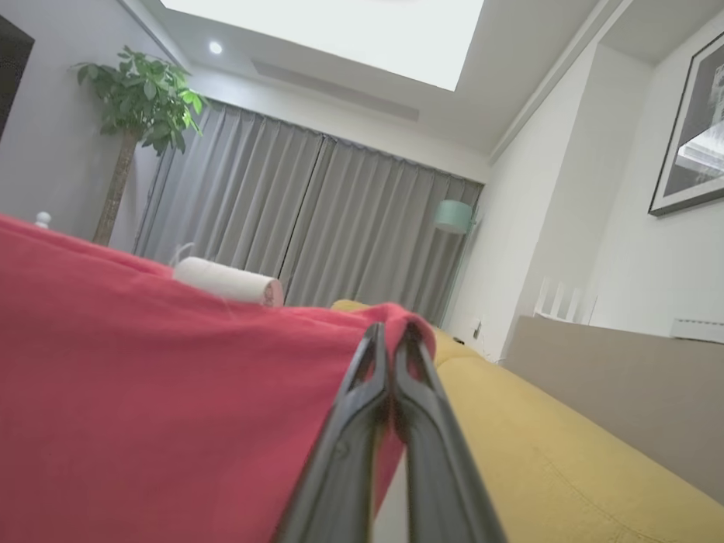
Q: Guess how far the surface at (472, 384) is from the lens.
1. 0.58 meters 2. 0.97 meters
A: 2. 0.97 meters
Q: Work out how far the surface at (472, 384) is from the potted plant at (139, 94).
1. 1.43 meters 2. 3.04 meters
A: 2. 3.04 meters
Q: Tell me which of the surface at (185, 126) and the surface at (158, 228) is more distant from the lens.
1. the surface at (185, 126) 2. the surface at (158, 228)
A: 2. the surface at (158, 228)
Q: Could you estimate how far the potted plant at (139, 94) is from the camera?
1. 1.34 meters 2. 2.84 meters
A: 2. 2.84 meters
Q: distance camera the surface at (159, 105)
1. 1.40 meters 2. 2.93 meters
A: 2. 2.93 meters
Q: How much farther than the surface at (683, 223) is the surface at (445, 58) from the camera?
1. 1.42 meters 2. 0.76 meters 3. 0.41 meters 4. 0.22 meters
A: 1. 1.42 meters
